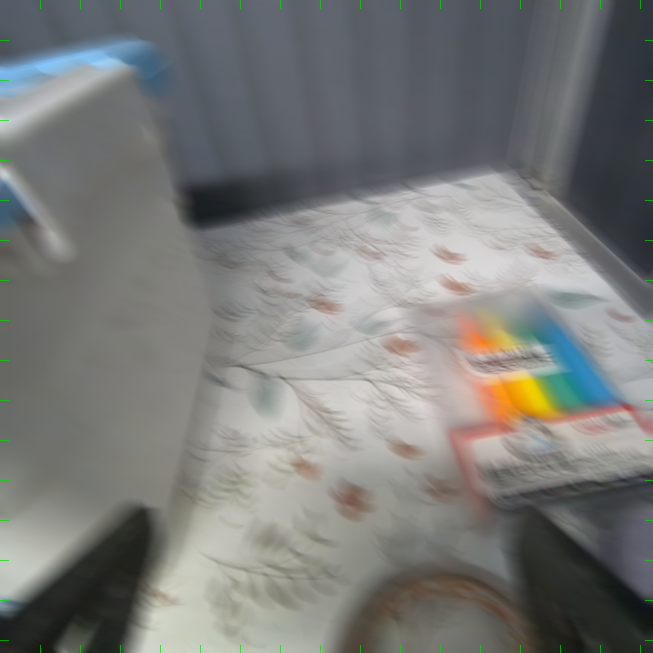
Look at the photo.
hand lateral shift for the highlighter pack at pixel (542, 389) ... Right by 117 mm
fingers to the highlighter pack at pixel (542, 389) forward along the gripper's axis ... 100 mm
